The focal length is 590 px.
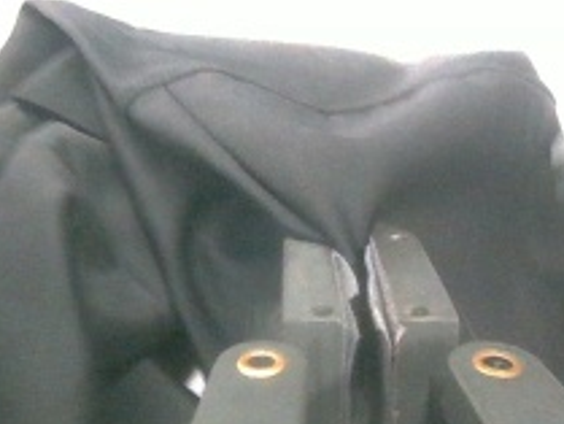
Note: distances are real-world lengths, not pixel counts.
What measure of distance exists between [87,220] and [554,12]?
273 mm

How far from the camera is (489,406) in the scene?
6.3 centimetres

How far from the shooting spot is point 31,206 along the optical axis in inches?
6.16

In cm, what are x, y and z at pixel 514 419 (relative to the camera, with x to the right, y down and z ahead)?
(2.5, 2.2, 6.1)

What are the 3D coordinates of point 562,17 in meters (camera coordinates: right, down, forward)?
(0.149, -0.103, 0.312)

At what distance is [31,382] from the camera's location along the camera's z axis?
129mm

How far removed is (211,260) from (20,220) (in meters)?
0.051

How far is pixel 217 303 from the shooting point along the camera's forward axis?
0.158m

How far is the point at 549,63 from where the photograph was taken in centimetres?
28.2

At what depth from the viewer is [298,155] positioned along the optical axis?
0.140 metres

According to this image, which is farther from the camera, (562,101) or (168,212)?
(562,101)

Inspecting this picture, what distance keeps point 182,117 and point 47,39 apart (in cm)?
6.6

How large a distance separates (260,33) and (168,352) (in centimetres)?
14.3

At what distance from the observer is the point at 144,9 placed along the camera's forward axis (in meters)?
0.230

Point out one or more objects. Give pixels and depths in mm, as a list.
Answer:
- black cloth (163, 166): 163 mm

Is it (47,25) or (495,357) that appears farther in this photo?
(47,25)

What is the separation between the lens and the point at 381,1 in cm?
27.7

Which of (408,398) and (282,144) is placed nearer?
(408,398)
